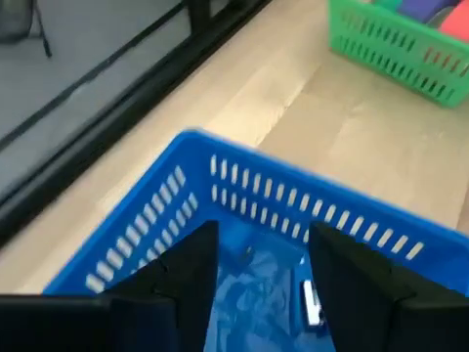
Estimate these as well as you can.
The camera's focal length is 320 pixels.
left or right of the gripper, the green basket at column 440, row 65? Right.
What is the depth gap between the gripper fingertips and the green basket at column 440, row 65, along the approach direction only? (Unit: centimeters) 15.0 cm.
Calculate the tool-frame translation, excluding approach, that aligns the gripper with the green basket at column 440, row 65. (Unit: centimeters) Right by 14.2 cm, up by 5.6 cm.
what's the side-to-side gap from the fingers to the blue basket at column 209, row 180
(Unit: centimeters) Left by 2.5 cm.
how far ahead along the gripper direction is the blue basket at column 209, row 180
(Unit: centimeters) 8.4 cm.
